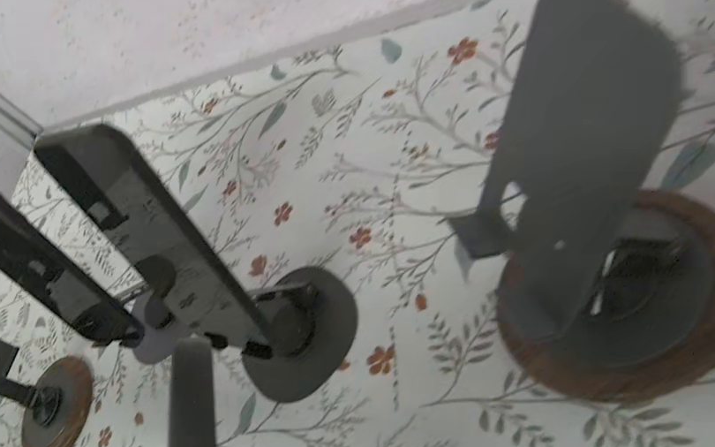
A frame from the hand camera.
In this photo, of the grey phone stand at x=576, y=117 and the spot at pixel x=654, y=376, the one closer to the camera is the grey phone stand at x=576, y=117.
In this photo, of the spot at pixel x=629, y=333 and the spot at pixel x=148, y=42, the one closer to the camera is the spot at pixel x=629, y=333.
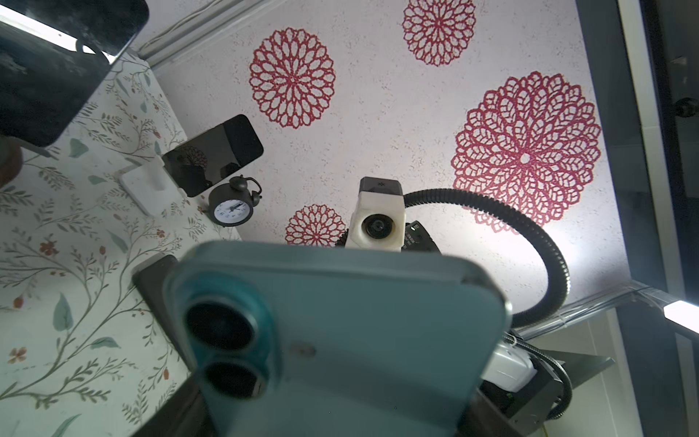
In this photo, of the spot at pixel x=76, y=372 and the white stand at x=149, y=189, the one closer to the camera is the spot at pixel x=76, y=372.
